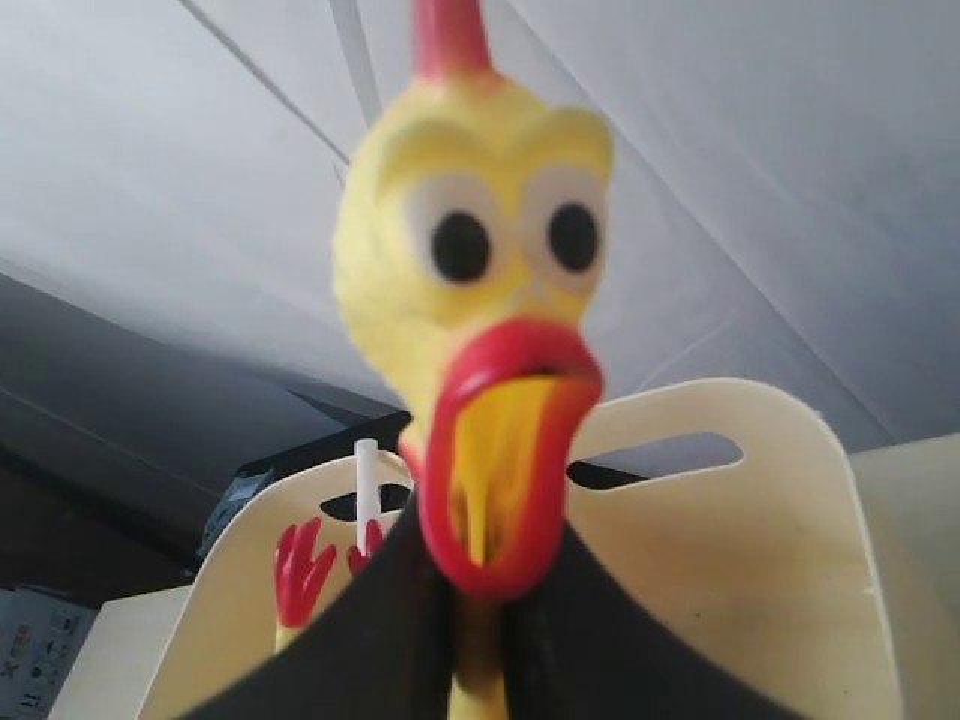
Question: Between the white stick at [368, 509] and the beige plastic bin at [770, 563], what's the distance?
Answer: Approximately 7.3 inches.

